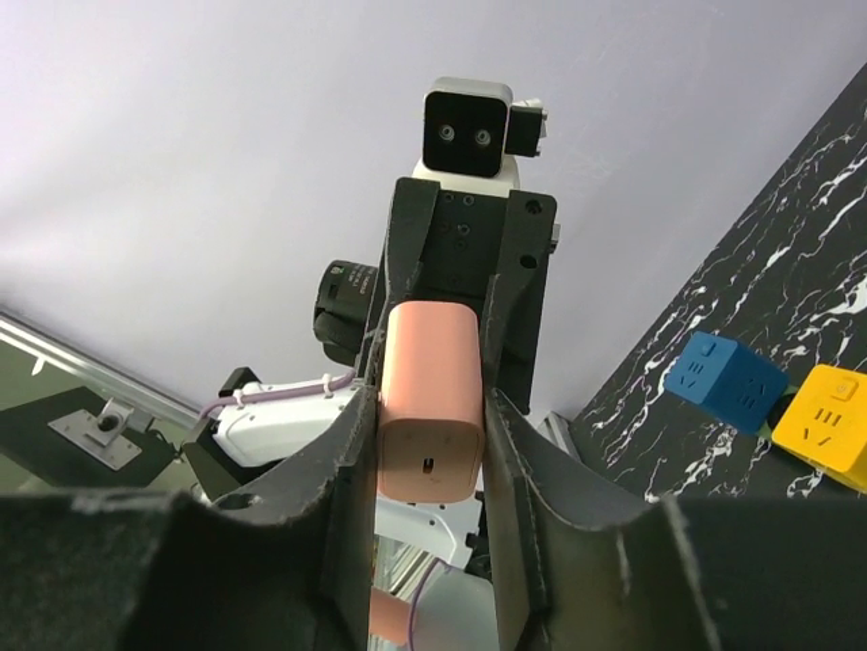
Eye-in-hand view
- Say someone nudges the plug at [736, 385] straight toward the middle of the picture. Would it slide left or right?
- left
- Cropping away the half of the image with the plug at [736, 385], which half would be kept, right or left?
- left
